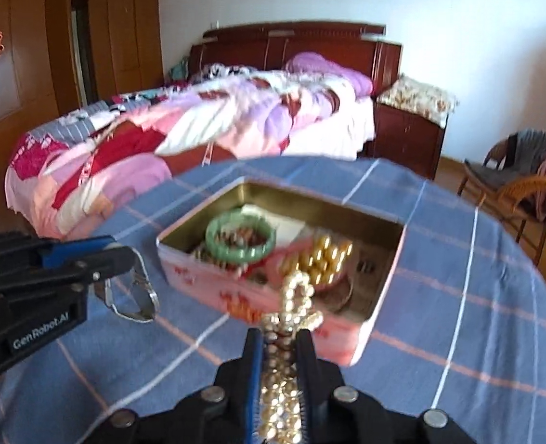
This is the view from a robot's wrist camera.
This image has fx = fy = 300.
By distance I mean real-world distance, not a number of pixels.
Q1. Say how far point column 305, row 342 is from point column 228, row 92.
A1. about 145.7 cm

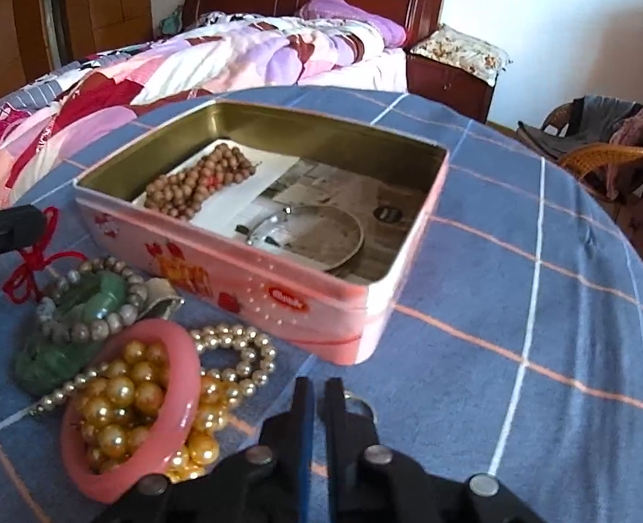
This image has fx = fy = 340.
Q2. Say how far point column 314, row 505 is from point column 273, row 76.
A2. about 90.6 cm

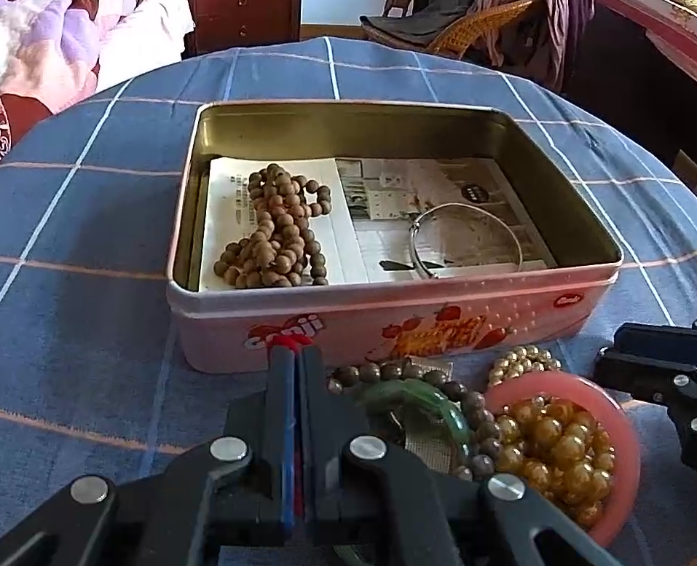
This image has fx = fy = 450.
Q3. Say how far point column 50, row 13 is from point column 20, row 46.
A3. about 11.9 cm

